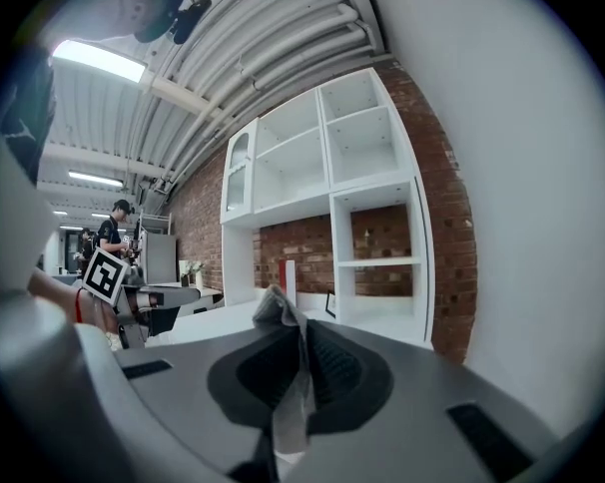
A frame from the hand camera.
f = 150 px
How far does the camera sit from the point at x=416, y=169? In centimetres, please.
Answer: 37.6 centimetres.
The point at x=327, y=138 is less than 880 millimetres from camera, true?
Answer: Yep.
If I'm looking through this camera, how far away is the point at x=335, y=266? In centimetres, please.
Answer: 49.3 centimetres.
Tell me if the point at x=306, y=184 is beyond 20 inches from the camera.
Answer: Yep.
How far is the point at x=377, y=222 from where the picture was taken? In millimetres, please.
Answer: 713 millimetres.
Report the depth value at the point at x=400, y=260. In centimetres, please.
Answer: 38.8 centimetres.
